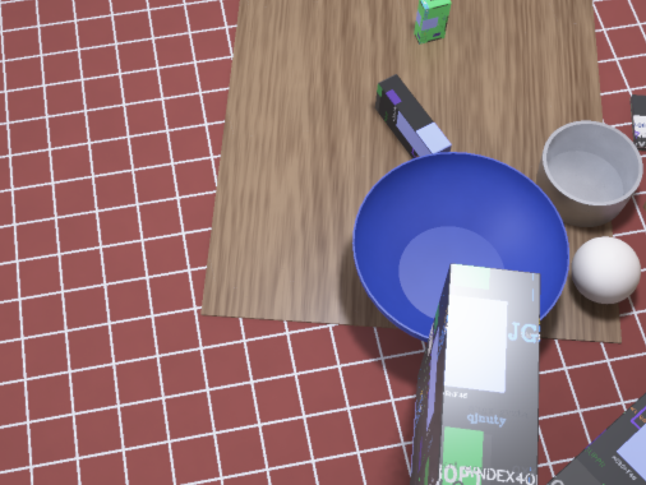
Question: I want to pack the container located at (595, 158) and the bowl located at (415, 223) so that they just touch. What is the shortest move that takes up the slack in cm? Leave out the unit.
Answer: 2.2

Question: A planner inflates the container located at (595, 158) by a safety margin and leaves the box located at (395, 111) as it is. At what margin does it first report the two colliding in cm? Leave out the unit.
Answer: 8.0

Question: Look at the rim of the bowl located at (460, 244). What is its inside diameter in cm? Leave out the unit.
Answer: 17.5

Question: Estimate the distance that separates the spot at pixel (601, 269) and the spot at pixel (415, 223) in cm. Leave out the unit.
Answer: 16.5

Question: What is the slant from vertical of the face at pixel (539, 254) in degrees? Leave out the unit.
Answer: 41

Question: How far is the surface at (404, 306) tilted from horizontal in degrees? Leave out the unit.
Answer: 38

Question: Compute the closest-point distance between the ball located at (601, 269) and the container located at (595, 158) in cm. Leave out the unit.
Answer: 2.5

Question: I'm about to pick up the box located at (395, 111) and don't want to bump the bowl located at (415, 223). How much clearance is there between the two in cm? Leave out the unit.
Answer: 1.3

